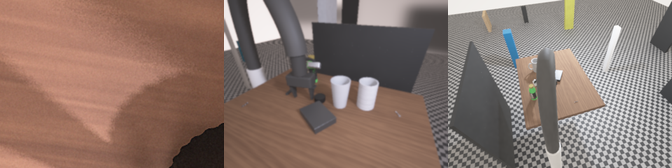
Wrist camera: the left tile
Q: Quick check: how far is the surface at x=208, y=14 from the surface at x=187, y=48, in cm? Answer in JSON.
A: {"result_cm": 1.1}
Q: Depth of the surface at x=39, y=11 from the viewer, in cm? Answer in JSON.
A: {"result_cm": 10.5}
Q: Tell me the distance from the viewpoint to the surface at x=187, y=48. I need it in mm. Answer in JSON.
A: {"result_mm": 115}
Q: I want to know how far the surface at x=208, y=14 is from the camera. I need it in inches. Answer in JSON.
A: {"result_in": 4.3}
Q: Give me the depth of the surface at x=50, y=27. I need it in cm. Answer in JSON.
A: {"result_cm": 10.7}
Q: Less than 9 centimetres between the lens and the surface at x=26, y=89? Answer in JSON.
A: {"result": false}
